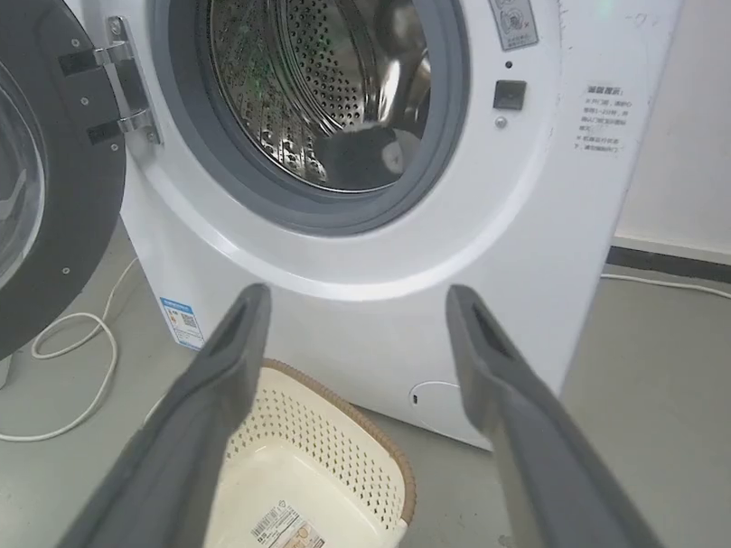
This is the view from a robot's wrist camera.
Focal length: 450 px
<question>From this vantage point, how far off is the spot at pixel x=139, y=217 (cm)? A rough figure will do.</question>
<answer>Estimated at 61 cm.</answer>
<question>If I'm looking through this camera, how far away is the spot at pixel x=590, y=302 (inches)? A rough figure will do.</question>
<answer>Close to 16 in.</answer>
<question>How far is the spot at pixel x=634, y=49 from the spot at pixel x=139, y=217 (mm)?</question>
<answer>Approximately 592 mm.</answer>
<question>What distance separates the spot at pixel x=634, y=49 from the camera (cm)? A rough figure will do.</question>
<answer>29 cm.</answer>
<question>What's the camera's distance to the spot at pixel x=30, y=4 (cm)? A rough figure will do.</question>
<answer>The camera is 38 cm from the spot at pixel x=30, y=4.</answer>
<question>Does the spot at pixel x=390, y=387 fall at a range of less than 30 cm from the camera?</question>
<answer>No</answer>
